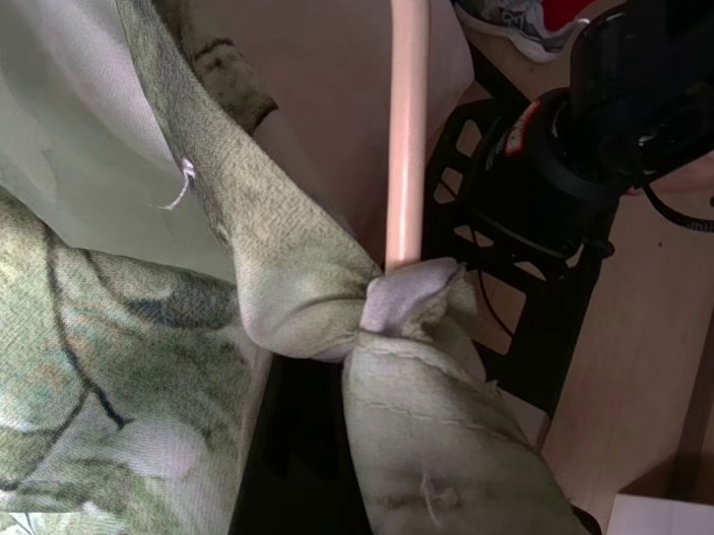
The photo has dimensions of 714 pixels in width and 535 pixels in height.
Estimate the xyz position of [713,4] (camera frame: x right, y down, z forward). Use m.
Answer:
(0.169, -0.125, 0.337)

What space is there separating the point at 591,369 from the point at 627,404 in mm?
108

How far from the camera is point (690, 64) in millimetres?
355

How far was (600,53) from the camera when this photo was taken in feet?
1.277

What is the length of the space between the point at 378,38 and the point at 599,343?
1.038m

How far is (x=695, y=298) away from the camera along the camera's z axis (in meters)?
1.489

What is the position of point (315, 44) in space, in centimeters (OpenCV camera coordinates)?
(-3.2, -16.1, 48.5)

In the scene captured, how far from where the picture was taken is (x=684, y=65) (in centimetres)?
35.6

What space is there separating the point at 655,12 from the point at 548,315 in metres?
0.214

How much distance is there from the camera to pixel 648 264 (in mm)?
1472

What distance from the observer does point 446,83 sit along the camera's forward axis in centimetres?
57.7

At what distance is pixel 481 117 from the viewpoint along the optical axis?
20.80 inches

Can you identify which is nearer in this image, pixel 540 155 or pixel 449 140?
pixel 540 155

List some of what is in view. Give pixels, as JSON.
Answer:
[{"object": "hanger rod", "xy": [406, 121]}]

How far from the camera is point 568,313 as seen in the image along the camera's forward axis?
501 millimetres

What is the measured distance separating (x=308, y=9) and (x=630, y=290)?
115.7 cm
